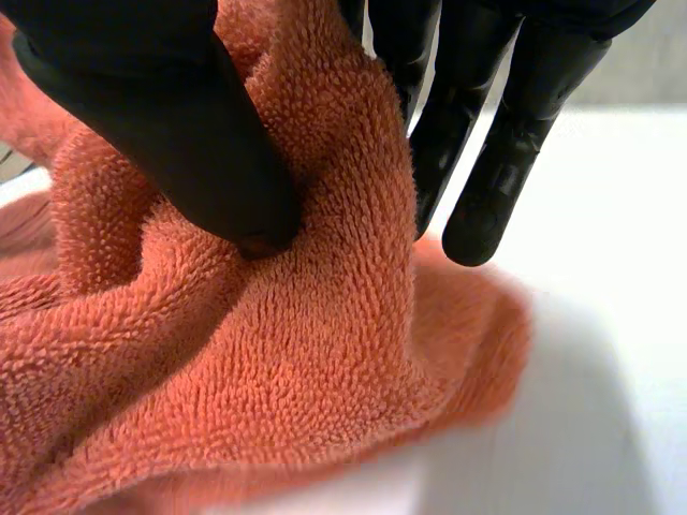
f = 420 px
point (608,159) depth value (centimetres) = 37.5
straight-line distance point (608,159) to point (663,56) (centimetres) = 25.4
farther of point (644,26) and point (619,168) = point (644,26)
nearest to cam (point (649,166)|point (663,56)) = point (649,166)
